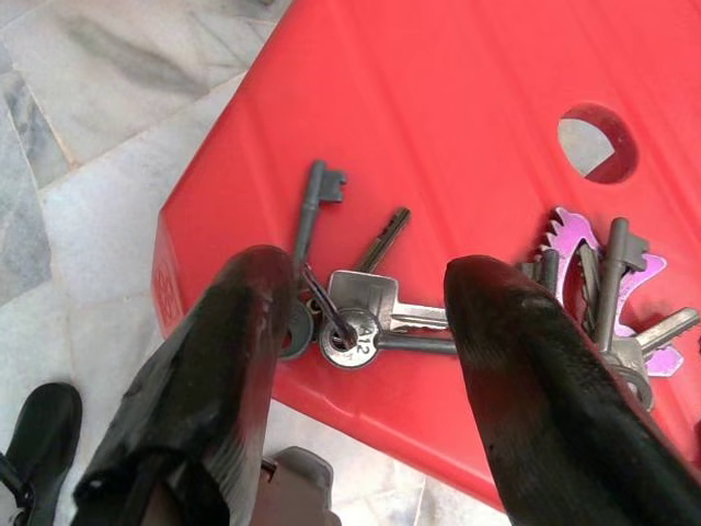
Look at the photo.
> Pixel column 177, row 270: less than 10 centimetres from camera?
No
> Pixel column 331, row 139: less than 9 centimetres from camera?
No
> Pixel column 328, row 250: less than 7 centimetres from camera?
No
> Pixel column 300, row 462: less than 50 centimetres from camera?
Yes
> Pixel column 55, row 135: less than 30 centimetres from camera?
No
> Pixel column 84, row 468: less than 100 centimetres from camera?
Yes
